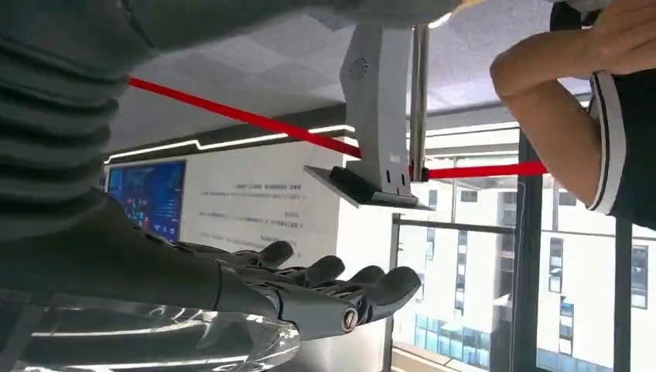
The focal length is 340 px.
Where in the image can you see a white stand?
(379, 116)

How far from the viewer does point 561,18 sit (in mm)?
720
